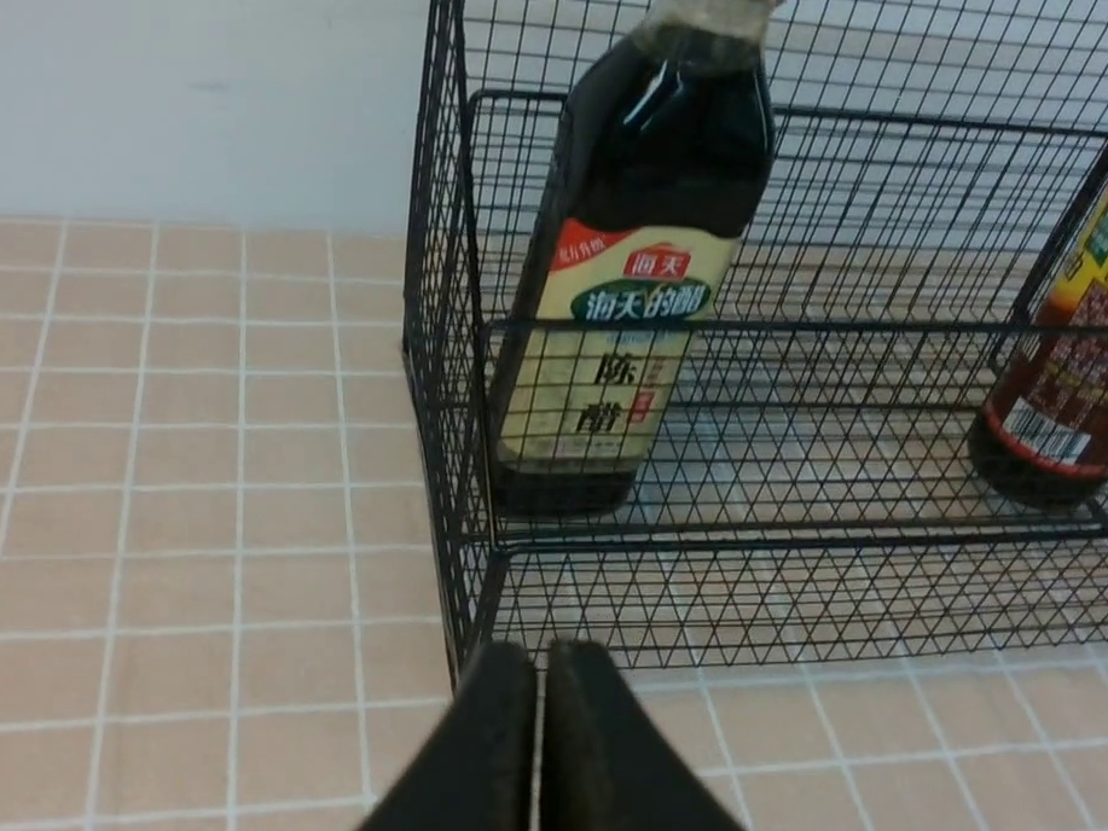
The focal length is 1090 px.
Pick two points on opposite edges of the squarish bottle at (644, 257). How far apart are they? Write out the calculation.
Physical span ≈ 7.0 cm
Edge pixels: (536, 228), (722, 279)
Apparent span = √((722 - 536)² + (279 - 228)²) = 193 px
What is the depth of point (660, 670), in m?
0.453
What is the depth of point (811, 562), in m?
0.507
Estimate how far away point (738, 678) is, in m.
0.457
